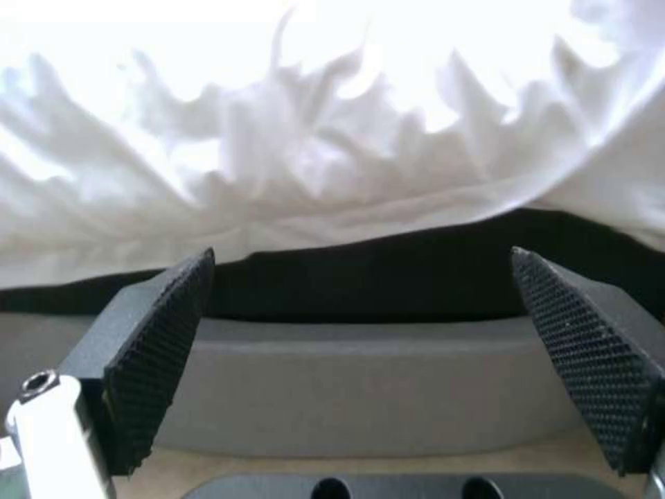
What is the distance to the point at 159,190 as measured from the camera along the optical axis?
347 mm

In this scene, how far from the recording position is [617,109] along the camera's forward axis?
0.878 ft

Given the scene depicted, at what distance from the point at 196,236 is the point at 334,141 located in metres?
0.163

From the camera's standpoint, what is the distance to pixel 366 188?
325 mm

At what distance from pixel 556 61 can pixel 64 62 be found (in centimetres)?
45.3

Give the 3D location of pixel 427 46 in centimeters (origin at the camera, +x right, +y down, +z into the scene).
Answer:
(7.8, -13.1, 28.9)

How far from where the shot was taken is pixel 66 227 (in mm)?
370

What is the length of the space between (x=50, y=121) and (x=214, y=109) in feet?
0.593

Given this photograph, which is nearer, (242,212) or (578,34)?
(578,34)

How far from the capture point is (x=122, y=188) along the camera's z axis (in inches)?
13.91

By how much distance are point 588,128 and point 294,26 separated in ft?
0.838

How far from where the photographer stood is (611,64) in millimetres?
264

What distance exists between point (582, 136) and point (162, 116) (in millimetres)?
376

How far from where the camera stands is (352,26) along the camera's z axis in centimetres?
29.9

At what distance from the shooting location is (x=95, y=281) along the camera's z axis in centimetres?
37.7

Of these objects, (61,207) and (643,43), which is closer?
(643,43)

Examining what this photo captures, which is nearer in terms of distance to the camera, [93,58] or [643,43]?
[643,43]

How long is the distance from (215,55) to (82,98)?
0.146 m

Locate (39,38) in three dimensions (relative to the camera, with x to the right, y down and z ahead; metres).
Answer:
(-0.291, -0.157, 0.332)

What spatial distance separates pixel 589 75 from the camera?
0.268 metres

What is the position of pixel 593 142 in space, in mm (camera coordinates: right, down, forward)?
(209, -66, 274)
